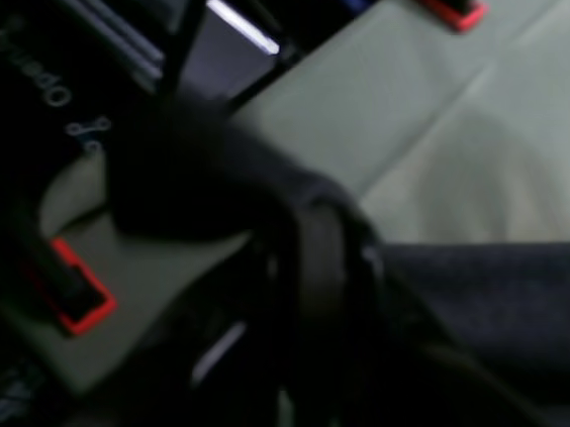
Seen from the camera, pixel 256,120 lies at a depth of 37.5 centimetres.
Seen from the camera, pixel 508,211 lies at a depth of 35.4 centimetres.
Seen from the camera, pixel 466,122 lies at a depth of 38.7 centimetres.
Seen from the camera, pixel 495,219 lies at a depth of 35.0 centimetres.
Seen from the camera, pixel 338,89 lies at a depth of 39.3 centimetres.
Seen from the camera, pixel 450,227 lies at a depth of 34.5 centimetres.
